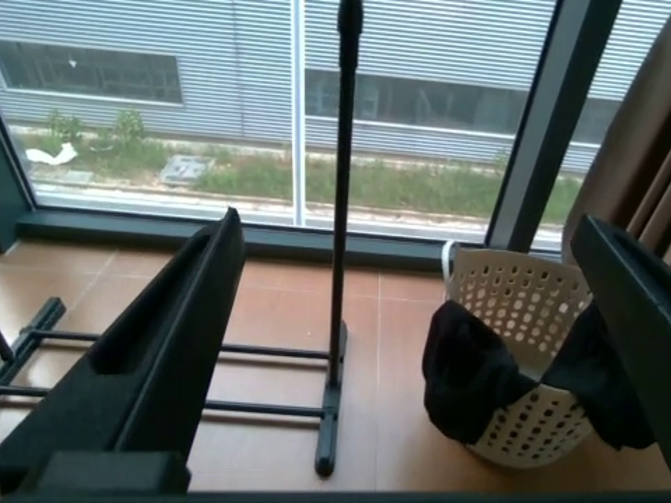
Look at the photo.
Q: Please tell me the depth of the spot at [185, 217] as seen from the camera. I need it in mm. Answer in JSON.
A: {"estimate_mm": 1349}
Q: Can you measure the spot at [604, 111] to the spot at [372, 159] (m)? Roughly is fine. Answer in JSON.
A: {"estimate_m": 0.60}
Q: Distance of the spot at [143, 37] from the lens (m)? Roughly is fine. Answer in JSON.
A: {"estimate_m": 1.09}
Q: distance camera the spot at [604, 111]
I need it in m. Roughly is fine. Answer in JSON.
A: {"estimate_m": 1.04}
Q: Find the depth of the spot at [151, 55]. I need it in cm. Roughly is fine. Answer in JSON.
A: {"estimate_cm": 110}
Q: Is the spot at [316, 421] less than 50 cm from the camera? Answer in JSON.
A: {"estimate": false}
